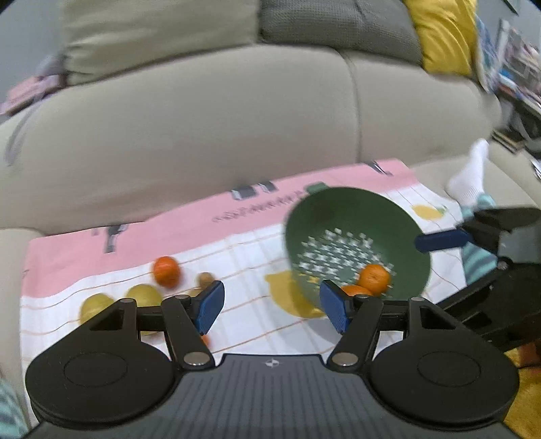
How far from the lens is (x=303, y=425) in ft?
0.13

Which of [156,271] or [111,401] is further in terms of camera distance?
[156,271]

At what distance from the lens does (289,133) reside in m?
0.48

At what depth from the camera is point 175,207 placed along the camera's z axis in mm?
463

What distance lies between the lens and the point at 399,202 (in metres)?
0.47

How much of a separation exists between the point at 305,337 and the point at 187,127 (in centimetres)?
38.9

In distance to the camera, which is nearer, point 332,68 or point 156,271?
point 156,271

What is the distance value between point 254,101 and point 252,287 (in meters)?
0.34

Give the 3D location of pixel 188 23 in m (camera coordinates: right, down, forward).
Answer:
(-0.157, -0.382, 0.344)

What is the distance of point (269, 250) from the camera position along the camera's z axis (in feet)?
1.24

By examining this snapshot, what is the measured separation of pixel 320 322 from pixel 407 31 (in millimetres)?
745

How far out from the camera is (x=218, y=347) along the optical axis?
273 mm

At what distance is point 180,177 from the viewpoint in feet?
1.46

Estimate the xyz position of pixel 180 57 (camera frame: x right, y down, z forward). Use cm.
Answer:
(-18.0, -32.9, 39.1)

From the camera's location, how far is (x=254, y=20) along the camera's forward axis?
16.18 inches

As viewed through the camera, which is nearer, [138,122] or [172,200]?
[138,122]

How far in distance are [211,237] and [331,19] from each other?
528mm

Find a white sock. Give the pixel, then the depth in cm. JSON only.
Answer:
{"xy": [470, 175], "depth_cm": 46.6}

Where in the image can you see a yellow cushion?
(442, 30)
